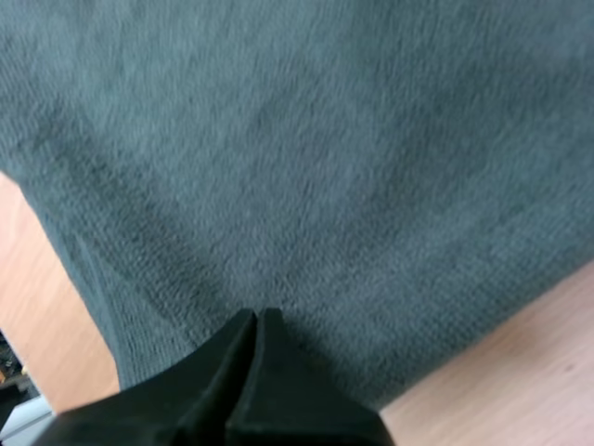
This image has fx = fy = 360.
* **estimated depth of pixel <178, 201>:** 13 cm
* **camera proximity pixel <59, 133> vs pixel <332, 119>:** Pixel <332, 119>
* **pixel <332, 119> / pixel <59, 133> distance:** 11 cm
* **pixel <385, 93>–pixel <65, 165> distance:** 12 cm
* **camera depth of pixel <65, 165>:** 14 cm
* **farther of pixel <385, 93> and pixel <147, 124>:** Pixel <147, 124>
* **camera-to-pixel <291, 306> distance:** 12 cm
